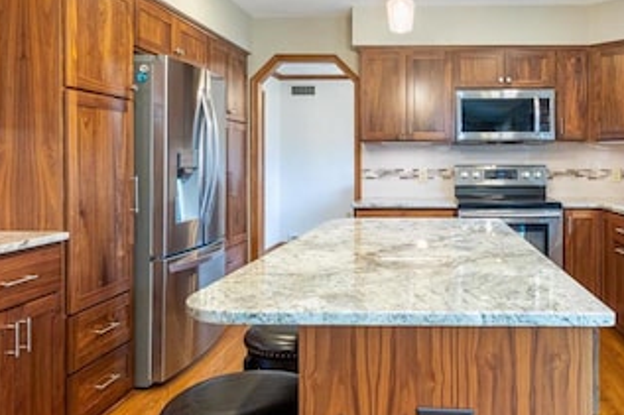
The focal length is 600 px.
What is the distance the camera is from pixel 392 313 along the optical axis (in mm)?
1151

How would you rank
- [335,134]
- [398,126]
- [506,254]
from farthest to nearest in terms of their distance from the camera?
[335,134]
[398,126]
[506,254]

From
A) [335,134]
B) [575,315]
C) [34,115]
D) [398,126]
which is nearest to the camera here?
[575,315]

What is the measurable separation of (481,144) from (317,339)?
384 centimetres

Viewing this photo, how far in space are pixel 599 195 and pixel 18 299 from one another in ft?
13.4

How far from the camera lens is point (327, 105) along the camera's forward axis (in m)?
7.13

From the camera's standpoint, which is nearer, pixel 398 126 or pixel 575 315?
pixel 575 315

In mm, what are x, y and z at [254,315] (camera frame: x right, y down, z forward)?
(-101, 206, 1180)

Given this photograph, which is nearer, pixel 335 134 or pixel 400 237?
pixel 400 237

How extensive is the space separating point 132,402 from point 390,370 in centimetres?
229

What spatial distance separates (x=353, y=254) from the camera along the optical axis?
1.88 meters

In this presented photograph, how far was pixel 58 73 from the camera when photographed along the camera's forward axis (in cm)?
272

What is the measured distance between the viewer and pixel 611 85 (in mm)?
4226

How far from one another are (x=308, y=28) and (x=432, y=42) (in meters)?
1.08

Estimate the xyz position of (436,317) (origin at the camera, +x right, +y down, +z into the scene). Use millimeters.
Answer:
(241, 212, 1125)

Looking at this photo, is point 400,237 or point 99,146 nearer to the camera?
point 400,237

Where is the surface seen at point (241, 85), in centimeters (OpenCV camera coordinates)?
(-54, -99, 497)

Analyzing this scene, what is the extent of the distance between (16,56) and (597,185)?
406 cm

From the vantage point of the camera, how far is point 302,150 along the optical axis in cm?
726

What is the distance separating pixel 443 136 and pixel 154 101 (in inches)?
91.2

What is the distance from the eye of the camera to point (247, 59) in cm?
512

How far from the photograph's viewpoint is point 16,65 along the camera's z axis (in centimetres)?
276

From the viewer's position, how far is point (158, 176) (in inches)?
128
